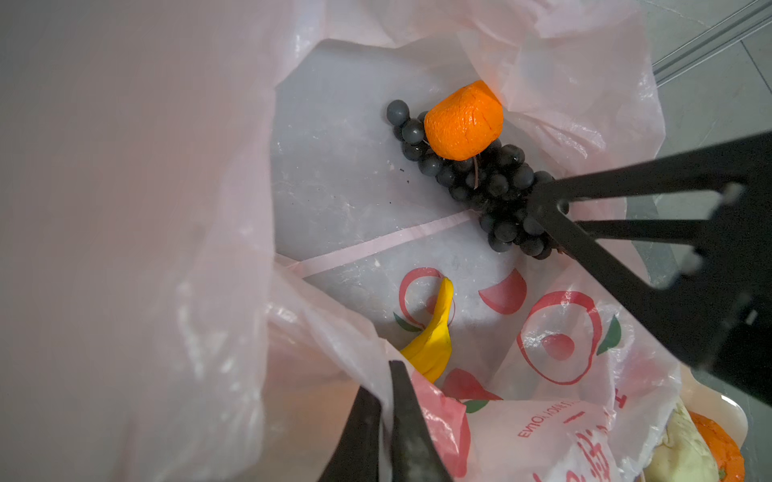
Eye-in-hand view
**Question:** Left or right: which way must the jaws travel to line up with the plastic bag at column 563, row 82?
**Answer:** Right.

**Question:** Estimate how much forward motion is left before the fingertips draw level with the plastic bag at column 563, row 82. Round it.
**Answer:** About 14 cm.

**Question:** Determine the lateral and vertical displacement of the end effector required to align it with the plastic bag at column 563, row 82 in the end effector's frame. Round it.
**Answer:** 12 cm to the right, 9 cm up.

